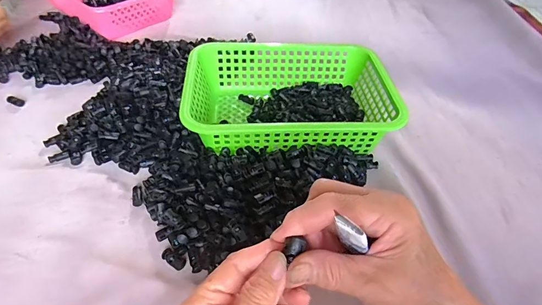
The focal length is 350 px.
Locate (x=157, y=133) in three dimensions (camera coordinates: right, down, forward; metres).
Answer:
(-0.160, -0.026, 0.499)

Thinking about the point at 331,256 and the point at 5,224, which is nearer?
the point at 331,256

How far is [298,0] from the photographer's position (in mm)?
974

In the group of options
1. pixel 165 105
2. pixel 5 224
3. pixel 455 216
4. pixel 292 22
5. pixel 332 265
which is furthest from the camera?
pixel 292 22

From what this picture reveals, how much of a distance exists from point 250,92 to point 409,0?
71.2 centimetres

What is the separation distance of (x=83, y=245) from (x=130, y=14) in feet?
1.756

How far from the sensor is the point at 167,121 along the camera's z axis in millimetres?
506

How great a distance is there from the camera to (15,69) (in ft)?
2.080

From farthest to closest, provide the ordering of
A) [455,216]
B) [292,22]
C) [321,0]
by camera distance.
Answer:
1. [321,0]
2. [292,22]
3. [455,216]

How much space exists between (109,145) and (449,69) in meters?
0.669

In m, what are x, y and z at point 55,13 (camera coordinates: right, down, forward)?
(-0.484, -0.311, 0.794)

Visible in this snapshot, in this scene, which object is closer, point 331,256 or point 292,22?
point 331,256

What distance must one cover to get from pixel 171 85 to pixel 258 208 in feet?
0.831

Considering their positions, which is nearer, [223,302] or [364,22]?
[223,302]

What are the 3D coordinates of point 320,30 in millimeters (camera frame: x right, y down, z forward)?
(120, -298, 870)

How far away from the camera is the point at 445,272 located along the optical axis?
0.715 ft

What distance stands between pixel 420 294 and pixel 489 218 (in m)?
0.325

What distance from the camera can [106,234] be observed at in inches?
15.78

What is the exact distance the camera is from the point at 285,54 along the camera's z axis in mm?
596

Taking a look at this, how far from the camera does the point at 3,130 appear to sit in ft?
1.729

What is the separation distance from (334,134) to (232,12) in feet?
1.790

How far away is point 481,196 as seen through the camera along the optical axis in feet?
1.612

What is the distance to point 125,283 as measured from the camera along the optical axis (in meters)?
0.344
